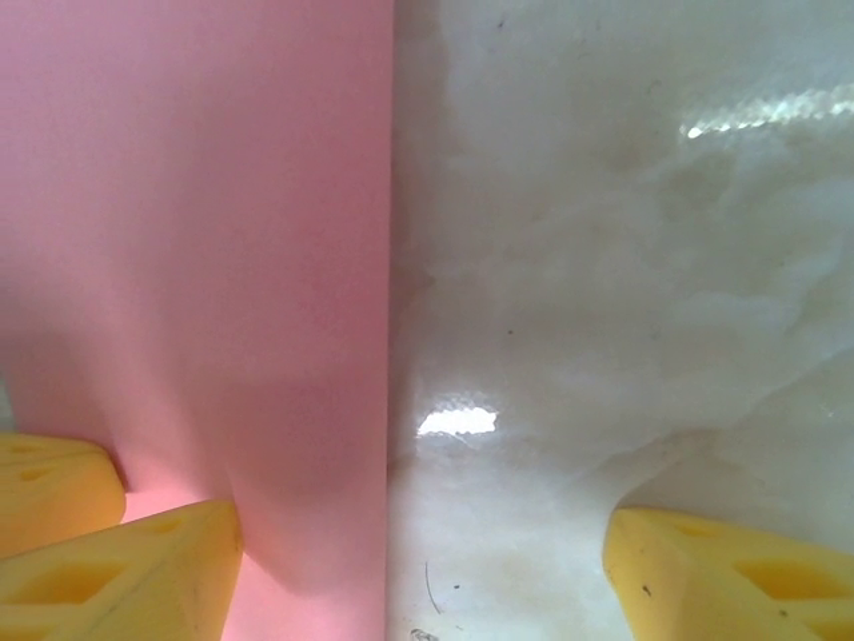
- From the camera's perspective on the wrist, up or down to point at the pink paper at (x=194, y=233)?
- up
- Is the gripper more to the left than the pink paper at (x=194, y=233) is?
- no
